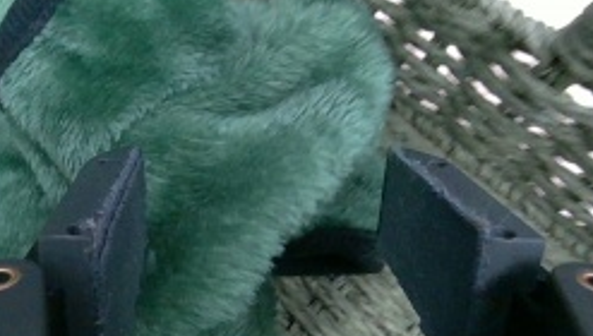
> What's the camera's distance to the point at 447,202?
Looks like 8.3 centimeters.
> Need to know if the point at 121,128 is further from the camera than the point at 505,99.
nope
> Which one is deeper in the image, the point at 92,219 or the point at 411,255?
The point at 411,255, it's more distant.
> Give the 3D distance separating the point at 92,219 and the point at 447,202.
Roughly 5.3 centimeters.
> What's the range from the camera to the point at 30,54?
Depth: 12.6 centimeters.
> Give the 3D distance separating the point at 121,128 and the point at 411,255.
Somewhere around 7.1 centimeters.
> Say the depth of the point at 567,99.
About 12.7 centimeters.
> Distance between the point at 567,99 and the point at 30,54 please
Around 13.0 centimeters.
